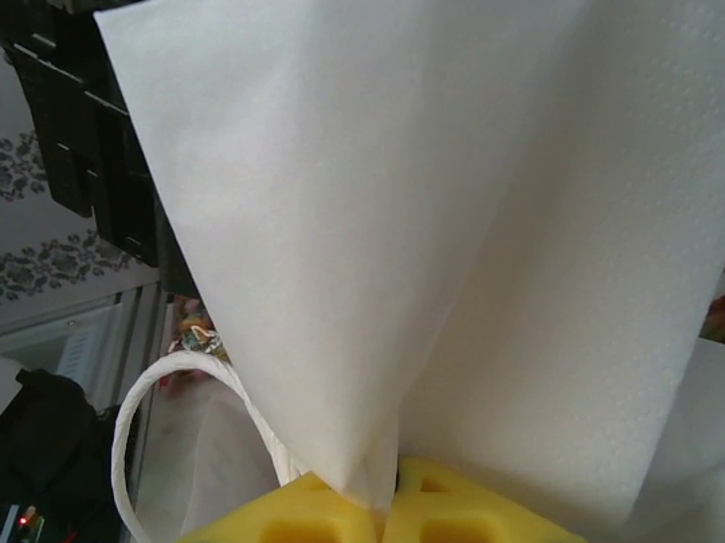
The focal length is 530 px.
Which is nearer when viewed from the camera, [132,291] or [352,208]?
[352,208]

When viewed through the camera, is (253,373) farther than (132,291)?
No

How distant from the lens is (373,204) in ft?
0.204

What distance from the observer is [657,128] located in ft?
0.246

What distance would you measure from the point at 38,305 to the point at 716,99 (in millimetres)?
814

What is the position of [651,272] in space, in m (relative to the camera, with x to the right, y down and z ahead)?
(0.047, 0.000, 0.083)

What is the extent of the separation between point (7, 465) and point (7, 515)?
0.550 feet

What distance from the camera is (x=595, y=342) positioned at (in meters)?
0.088

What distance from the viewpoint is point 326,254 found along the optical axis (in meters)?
0.064

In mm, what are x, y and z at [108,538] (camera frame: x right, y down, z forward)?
(-220, 231, 451)

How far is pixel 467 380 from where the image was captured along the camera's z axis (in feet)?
0.289

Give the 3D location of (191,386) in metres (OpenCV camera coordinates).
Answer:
(-0.185, 0.125, 0.573)

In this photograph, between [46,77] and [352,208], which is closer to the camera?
[352,208]

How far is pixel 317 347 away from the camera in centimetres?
6.7

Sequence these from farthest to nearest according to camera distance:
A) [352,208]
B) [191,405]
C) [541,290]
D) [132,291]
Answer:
[132,291]
[191,405]
[541,290]
[352,208]

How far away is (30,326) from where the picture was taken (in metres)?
0.717

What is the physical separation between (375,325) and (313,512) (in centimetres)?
2.8

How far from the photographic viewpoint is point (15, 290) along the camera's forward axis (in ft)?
2.304

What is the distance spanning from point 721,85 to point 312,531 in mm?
85

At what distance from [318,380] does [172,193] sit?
0.105 feet

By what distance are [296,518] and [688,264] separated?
0.234 ft

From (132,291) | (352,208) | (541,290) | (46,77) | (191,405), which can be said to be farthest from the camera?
(132,291)

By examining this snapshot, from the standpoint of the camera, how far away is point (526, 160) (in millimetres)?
71
